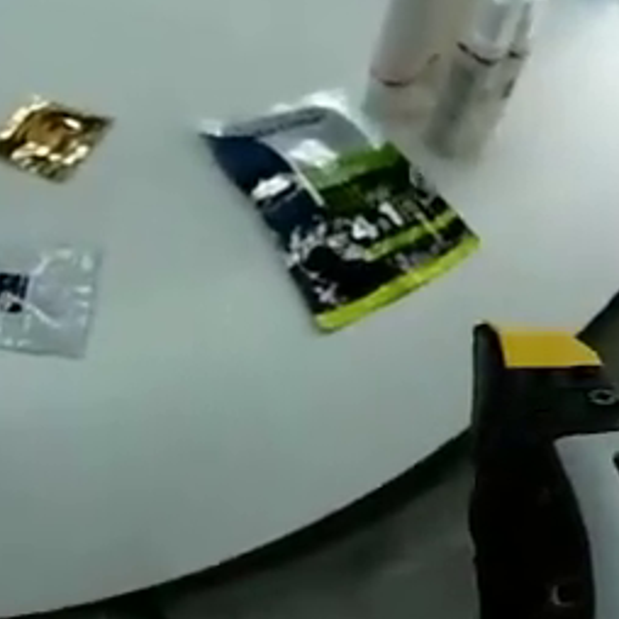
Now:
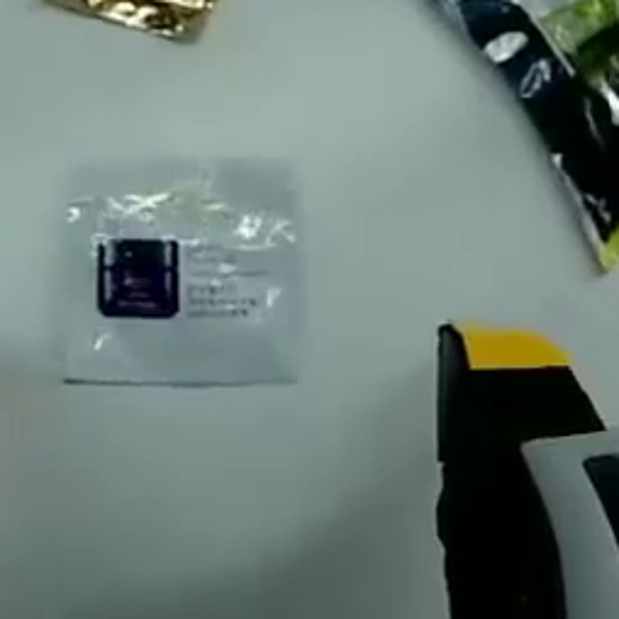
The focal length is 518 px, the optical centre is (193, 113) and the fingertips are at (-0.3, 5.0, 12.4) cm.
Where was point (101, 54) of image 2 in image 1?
[11, 186]
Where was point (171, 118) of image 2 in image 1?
[42, 220]
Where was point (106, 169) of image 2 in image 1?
[1, 241]
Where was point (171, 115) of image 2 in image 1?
[42, 219]
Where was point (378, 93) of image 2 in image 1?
[167, 216]
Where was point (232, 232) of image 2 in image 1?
[76, 265]
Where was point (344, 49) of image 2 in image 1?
[153, 191]
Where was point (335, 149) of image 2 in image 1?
[133, 249]
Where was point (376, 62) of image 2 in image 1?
[171, 198]
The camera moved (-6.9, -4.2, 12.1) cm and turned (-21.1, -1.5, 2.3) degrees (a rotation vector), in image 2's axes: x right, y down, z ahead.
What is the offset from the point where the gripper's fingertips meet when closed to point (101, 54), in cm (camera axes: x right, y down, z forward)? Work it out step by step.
Match in image 1: (11, 186)
Lens distortion: too large to triangulate
Depth by eye ≈ 17.1 cm
Right of the camera = (x - centre x) · depth / focal length = (101 - 193) · 17.1 / 518 = -3.0 cm
Down from the camera = (y - centre y) · depth / focal length = (54 - 113) · 17.1 / 518 = -1.9 cm
Offset = (right, down, depth) - fingertips = (-3.0, -1.9, 17.1) - (-0.3, 5.0, 12.4) = (-2.7, -6.9, 4.7) cm
Between the fingers? no
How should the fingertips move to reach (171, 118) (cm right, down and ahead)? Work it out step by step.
Match in image 1: (42, 220)
Lens distortion: too large to triangulate
Depth by eye ≈ 16.0 cm
Right of the camera = (x - centre x) · depth / focal length = (171 - 193) · 16.0 / 518 = -0.7 cm
Down from the camera = (y - centre y) · depth / focal length = (118 - 113) · 16.0 / 518 = 0.2 cm
Offset = (right, down, depth) - fingertips = (-0.7, 0.2, 16.0) - (-0.3, 5.0, 12.4) = (-0.4, -4.8, 3.6) cm
Between the fingers? no
